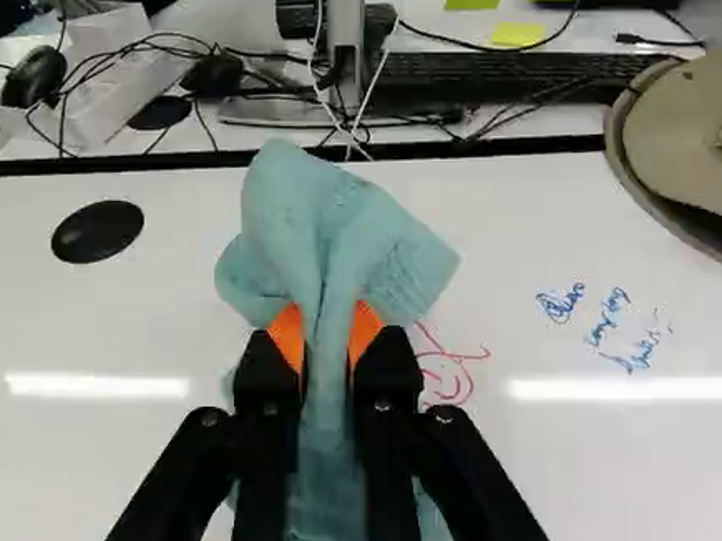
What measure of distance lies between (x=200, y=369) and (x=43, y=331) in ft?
0.456

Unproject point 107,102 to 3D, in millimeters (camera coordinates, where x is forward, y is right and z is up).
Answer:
(445, -311, 207)

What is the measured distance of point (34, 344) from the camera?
29.0 cm

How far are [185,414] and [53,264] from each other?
20.8 centimetres

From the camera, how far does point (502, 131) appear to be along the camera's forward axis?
1.589 feet

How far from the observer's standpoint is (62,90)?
0.437 metres

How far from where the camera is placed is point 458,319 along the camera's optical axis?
326 millimetres

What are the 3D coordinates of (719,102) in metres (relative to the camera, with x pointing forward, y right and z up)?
(0.476, 0.410, 0.194)

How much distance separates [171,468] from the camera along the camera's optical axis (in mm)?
106

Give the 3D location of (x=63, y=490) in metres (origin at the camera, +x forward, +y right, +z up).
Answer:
(0.233, -0.184, -0.136)

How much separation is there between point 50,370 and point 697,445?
1.467ft

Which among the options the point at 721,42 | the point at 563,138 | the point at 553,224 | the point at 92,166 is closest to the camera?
the point at 553,224

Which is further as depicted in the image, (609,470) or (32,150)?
(32,150)

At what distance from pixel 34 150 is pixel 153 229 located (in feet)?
0.752

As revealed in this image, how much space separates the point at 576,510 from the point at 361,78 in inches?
17.72

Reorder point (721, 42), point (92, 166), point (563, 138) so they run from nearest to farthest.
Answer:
point (92, 166) → point (563, 138) → point (721, 42)

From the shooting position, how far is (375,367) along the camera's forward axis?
13.6cm

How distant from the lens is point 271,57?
1.895ft

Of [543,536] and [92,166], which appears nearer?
[543,536]

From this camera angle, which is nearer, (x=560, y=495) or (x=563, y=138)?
(x=560, y=495)

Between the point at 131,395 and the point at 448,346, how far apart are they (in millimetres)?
234

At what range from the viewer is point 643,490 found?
256 mm

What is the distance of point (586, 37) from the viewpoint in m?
0.653
